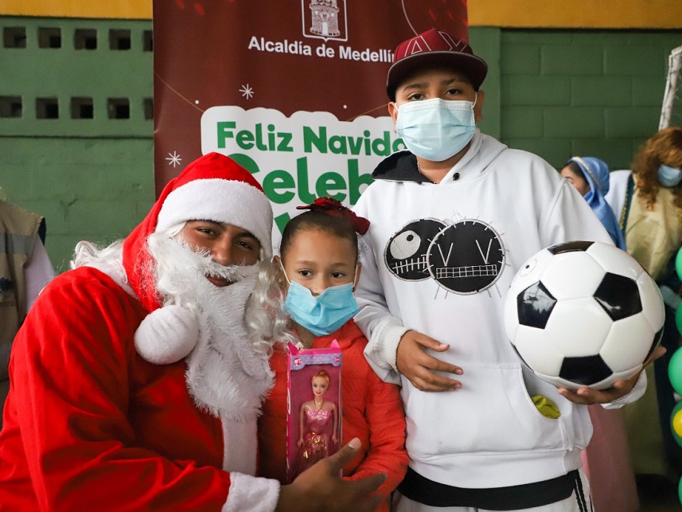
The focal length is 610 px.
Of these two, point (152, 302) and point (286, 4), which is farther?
point (286, 4)

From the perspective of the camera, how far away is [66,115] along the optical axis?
3.84 metres

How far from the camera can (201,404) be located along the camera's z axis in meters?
1.33

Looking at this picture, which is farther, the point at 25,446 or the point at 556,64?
the point at 556,64

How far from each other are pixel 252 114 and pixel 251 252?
110cm

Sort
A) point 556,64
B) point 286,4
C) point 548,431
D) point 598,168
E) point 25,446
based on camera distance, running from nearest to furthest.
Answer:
point 25,446, point 548,431, point 286,4, point 598,168, point 556,64

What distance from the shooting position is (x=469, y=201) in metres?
1.58

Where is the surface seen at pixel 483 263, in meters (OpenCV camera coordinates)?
(0.36, 0.02, 1.52)

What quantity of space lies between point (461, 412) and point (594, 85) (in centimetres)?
344

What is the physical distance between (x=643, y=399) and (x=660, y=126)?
1623 mm

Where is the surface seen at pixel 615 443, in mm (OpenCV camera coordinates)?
(1322, 904, 2913)

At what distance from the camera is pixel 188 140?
2394 millimetres

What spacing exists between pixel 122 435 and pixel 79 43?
134 inches

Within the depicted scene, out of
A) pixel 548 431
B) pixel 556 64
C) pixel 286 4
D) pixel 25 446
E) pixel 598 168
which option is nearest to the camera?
pixel 25 446

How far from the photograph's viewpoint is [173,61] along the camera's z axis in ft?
7.76

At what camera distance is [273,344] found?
154cm

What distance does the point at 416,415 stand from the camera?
1532 millimetres

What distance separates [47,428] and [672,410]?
344 centimetres

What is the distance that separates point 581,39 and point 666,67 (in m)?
0.63

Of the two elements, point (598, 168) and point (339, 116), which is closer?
point (339, 116)

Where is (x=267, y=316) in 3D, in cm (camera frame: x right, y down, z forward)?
(-18, 15, 154)

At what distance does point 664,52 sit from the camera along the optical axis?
420cm

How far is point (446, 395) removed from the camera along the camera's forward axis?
1.50 m
